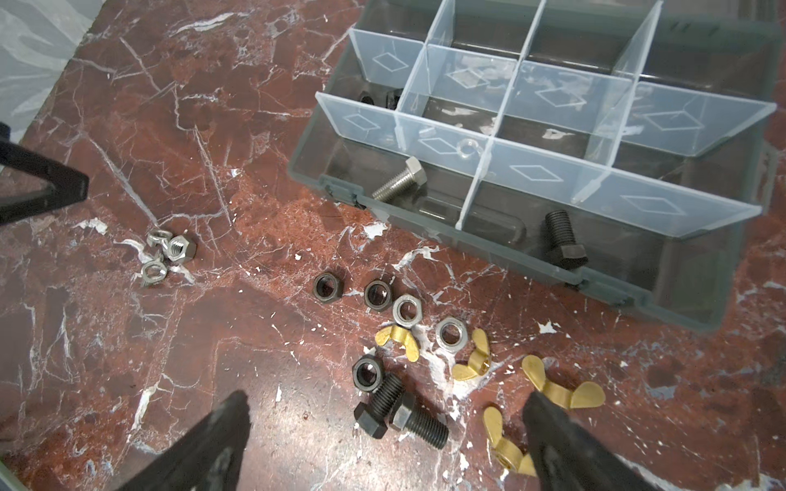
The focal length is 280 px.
### To slide the dark grey plastic organiser case at (663,293) to the nearest side edge of the photo, which way should it move, left or right?
Right

### Which side of the black bolt at (563,237) needs a block so the shiny silver hex bolt at (399,180) can't slide sideways into it, right or left, from the camera's view?
Left

### Printed on a clear overhead transparency and flipped over, which side of the shiny silver hex bolt at (399,180) would the black bolt at (563,237) show up on, left or right?
Left

